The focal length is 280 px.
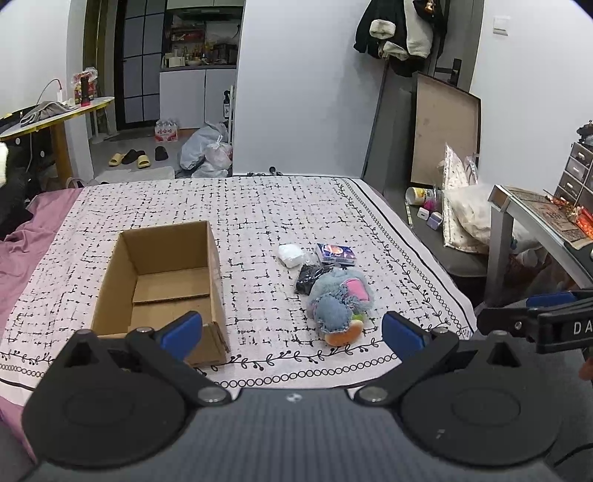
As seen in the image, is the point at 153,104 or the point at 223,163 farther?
the point at 153,104

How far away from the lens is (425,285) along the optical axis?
48.7cm

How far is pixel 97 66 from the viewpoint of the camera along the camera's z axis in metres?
2.015

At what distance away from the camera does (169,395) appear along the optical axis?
5.4 centimetres

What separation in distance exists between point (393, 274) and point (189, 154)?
1.657m

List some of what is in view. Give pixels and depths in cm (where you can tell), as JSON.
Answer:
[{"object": "grey-blue plush toy", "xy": [339, 301], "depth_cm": 36.1}, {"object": "purple sheet", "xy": [25, 244]}, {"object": "black packet", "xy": [308, 278], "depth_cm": 44.7}, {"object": "bedspread", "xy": [259, 208], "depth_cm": 66.6}, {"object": "blue pack", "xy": [336, 254], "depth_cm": 51.9}]

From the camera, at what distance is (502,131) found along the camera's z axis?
73.2cm

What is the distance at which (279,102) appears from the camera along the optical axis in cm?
147.9

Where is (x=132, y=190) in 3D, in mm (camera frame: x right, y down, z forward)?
(-461, -164, 687)

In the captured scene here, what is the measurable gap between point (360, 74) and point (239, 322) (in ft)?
5.413

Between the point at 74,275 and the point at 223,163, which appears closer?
the point at 74,275

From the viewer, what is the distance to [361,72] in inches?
56.01

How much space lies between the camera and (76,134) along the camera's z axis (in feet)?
4.219

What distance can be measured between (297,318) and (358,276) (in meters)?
0.113

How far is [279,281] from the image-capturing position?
1.548 feet

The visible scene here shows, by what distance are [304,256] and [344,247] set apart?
0.094m

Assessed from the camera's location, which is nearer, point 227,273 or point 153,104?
point 227,273

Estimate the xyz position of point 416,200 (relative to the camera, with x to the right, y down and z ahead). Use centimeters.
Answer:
(40.8, -15.6, 84.5)
